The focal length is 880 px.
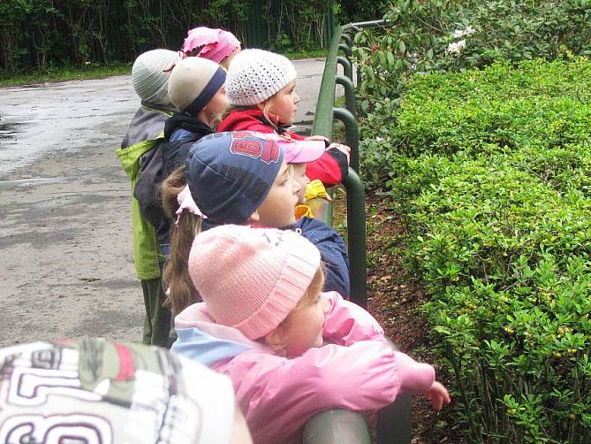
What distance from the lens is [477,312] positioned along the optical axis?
106 inches

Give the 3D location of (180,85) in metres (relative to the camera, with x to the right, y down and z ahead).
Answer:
(-0.45, -0.53, 3.45)

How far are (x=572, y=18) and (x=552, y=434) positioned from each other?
6.74m

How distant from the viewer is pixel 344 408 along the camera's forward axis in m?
1.47

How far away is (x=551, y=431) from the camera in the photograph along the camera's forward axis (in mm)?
2515

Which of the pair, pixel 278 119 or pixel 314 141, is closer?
pixel 314 141

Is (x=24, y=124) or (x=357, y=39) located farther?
(x=24, y=124)

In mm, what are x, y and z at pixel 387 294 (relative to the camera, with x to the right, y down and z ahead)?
(516, 404, 4936)

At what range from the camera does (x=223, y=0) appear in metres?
24.8

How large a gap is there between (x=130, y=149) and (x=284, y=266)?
1.90 meters

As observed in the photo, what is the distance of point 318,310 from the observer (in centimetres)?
192

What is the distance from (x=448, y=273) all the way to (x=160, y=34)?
23.7 m

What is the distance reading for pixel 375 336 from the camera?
6.67 feet

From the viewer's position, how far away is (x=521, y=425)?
2.55 metres

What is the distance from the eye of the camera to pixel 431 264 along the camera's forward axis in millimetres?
3154

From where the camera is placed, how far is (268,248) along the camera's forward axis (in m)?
1.89

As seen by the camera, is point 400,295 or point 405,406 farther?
point 400,295

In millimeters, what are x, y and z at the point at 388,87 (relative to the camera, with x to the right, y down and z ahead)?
(874, -1269, 8307)

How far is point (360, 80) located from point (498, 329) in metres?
7.11

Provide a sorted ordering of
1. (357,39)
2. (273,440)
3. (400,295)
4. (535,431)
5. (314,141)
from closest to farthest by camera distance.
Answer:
(273,440), (535,431), (314,141), (400,295), (357,39)

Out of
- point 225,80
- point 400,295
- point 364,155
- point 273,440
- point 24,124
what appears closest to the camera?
point 273,440

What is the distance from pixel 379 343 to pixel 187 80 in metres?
2.05

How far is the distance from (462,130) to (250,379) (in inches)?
139
